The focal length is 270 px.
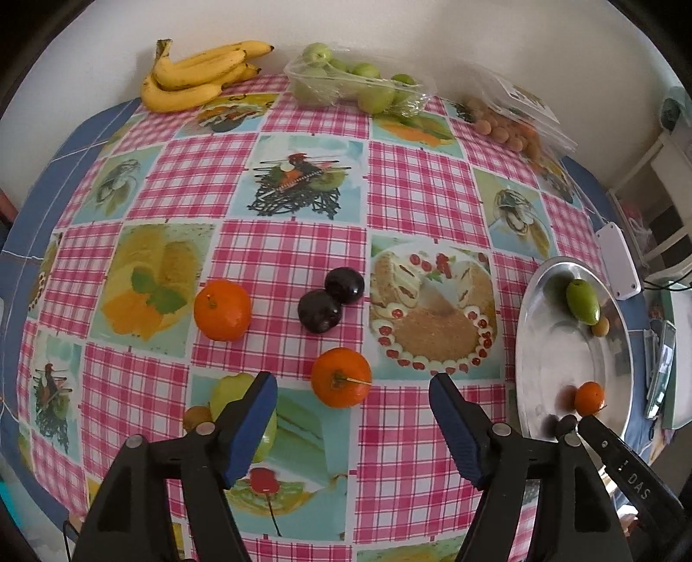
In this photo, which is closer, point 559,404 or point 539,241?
point 559,404

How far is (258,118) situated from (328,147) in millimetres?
107

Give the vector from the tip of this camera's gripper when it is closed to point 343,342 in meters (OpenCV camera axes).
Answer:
(-0.005, -0.009, 0.050)

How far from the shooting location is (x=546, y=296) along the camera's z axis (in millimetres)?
214

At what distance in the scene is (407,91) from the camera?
0.23m

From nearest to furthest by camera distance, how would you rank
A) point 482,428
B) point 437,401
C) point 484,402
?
point 482,428, point 437,401, point 484,402

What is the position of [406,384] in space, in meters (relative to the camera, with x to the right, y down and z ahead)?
(0.039, 0.056, 0.176)

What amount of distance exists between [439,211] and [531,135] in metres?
0.29

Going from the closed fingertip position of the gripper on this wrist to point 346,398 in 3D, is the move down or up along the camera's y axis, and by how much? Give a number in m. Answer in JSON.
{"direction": "down", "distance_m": 0.018}

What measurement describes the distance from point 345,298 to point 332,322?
0.059 ft

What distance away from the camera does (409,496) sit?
148 mm

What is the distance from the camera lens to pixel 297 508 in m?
0.14

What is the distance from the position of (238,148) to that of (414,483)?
341 mm

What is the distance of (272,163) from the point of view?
0.738 ft

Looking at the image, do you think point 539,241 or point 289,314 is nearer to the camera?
point 289,314

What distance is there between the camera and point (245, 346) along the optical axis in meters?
0.17

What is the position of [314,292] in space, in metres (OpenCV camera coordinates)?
(-0.023, -0.008, 0.170)

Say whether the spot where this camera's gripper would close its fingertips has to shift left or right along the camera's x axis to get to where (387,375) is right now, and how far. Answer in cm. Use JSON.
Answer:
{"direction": "right", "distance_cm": 2.6}

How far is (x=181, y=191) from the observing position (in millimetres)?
204

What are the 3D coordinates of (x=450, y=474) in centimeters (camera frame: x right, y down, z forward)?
(7.3, 12.4, 15.6)

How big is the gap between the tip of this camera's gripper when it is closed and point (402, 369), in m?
0.06

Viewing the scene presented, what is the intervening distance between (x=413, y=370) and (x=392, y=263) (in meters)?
0.08

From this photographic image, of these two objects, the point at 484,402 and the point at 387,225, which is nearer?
the point at 484,402

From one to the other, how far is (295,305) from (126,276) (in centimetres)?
16.0

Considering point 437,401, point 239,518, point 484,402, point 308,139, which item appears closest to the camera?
point 437,401

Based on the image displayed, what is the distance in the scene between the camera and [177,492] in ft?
0.41

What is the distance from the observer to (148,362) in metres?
0.15
